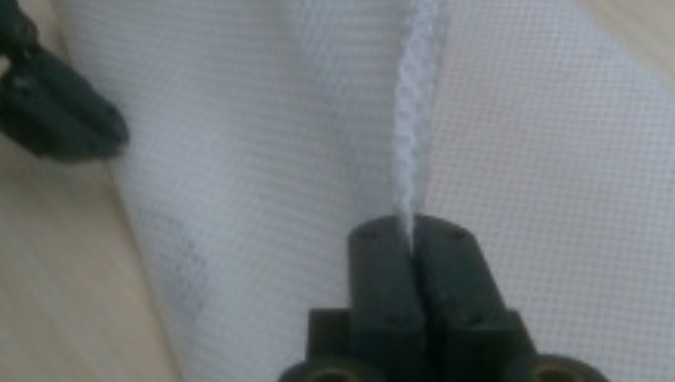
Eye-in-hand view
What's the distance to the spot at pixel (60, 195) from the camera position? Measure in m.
Approx. 0.254 m

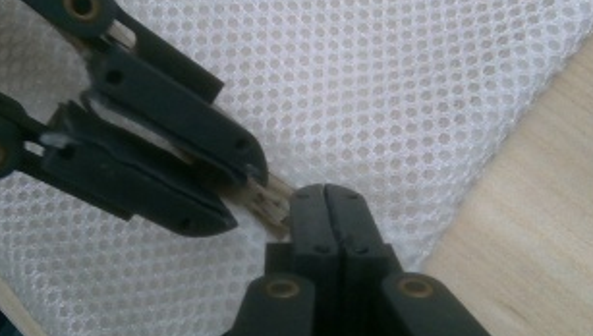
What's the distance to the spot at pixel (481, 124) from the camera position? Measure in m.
Approx. 0.109 m

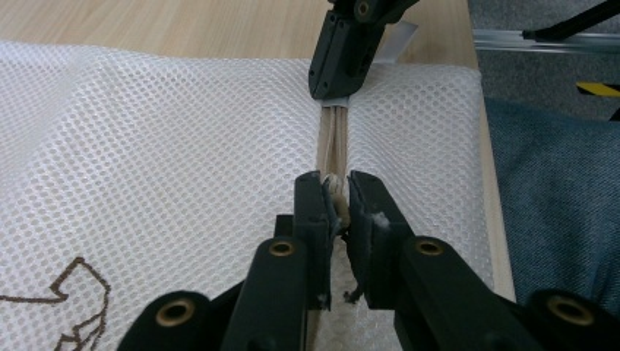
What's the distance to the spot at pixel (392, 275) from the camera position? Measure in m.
Approx. 0.074 m

